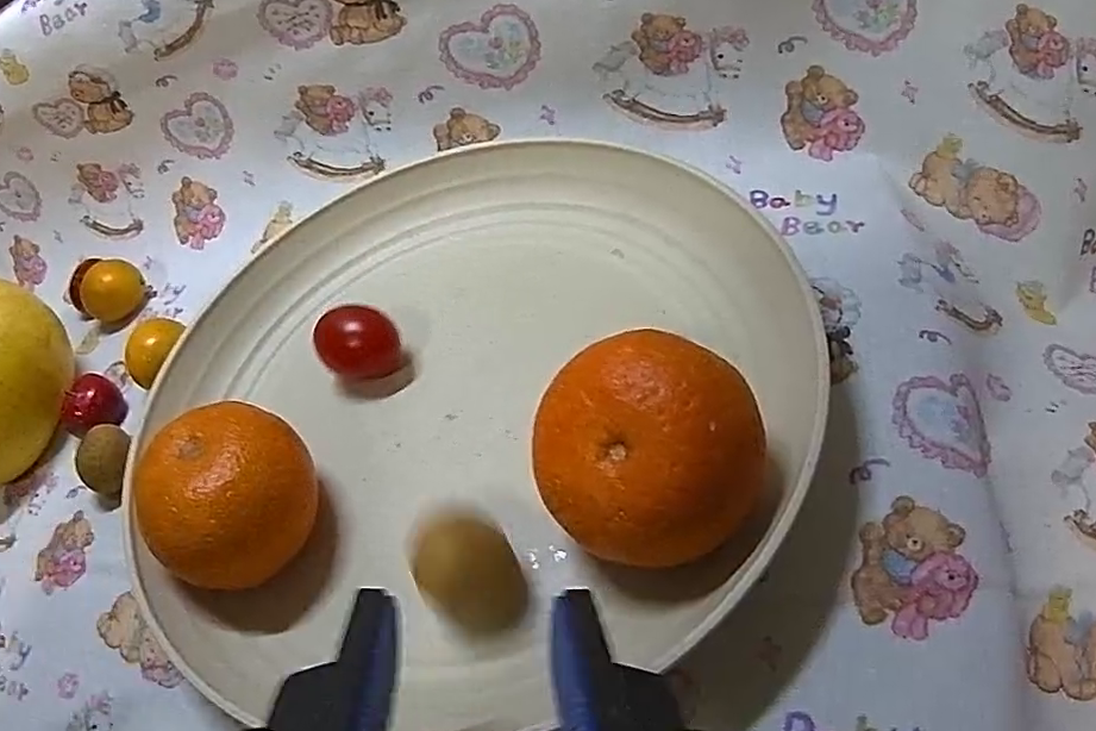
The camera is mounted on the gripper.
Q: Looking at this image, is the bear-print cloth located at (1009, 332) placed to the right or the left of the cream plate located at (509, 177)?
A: right
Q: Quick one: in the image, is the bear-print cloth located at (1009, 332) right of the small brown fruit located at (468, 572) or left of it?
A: right
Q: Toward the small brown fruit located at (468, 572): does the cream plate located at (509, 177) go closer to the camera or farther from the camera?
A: closer
